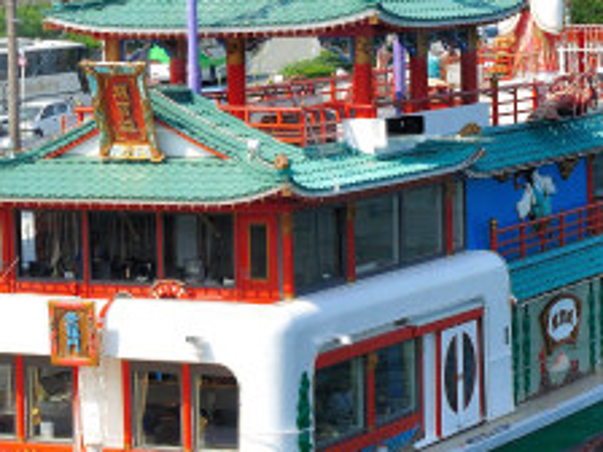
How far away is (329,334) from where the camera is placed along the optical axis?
26401 mm

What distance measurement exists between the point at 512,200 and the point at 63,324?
8.94m

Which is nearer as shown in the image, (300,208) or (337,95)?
(300,208)

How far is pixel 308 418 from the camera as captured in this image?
25928 mm

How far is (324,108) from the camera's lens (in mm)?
28335

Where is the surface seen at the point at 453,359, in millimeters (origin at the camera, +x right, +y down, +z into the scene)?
(2233, 1958, 29570)

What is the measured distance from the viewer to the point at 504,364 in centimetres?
3070

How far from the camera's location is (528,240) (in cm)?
3229

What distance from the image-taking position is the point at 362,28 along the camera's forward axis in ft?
94.6

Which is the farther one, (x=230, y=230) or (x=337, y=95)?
(x=337, y=95)

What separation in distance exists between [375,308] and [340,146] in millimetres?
2368

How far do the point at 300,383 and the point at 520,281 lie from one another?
6601 mm

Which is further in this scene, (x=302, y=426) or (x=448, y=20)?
(x=448, y=20)

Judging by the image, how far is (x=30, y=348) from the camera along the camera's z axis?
88.0 feet

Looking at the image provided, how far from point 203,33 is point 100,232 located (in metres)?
3.57

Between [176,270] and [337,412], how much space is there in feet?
9.66

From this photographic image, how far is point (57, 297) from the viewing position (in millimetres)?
27291

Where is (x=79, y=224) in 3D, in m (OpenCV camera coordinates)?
(-3.03, -0.02, 27.23)

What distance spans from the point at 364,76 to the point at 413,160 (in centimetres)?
171

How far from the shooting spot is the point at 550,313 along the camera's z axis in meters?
32.6

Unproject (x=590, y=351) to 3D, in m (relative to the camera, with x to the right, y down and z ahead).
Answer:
(4.90, 2.12, 34.19)
